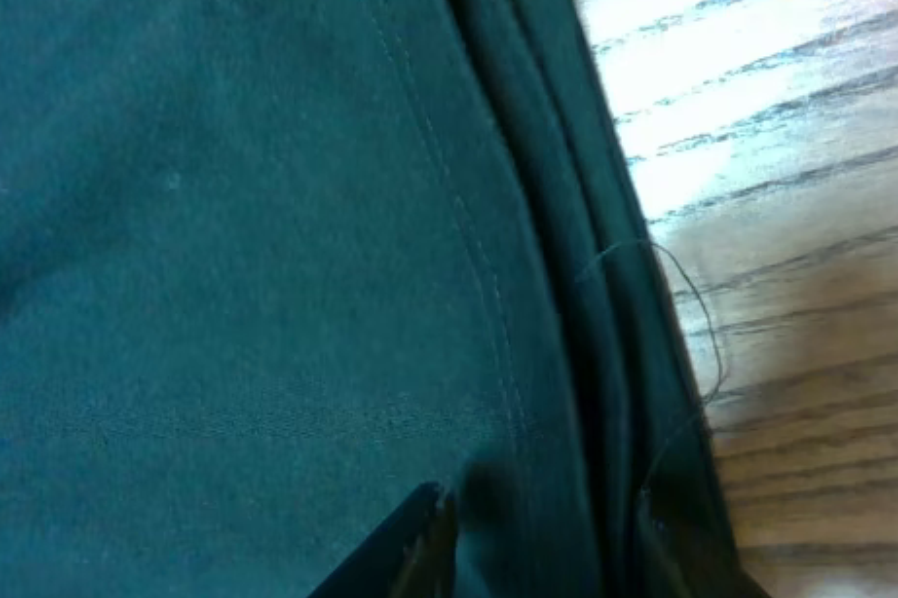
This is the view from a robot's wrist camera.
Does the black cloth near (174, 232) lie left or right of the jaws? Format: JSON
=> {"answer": "left"}
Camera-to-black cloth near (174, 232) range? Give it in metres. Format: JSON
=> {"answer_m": 0.123}
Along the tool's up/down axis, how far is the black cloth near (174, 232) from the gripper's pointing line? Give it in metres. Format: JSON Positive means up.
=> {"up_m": 0.030}
